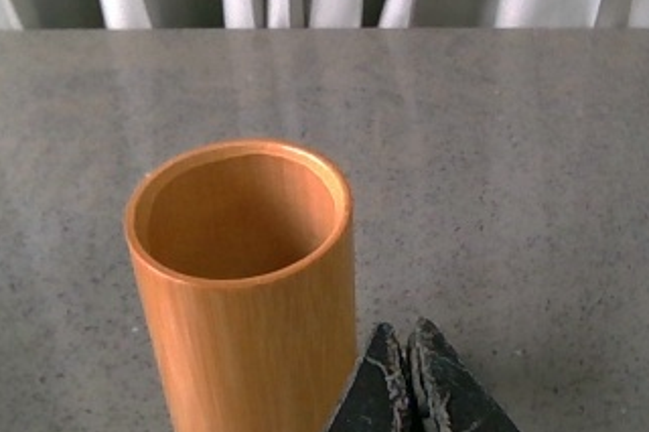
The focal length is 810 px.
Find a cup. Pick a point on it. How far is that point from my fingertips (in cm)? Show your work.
Where the fingertips would meet: pixel (401, 343), depth ~ 10.0 cm
Cup: pixel (238, 226), depth ~ 33.2 cm
Forward = object depth - fingertip depth = 33.2 - 10.0 = 23.2 cm
Right of the fingertips ~ -4.9 cm
Down from the fingertips ~ 0.4 cm
Total distance = sqrt(forward**2 + right**2 + down**2) = sqrt(23.2**2 + (-4.9)**2 + 0.4**2) = 23.7 cm
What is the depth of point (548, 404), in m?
0.371
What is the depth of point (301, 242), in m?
0.331
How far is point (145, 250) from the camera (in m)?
0.277
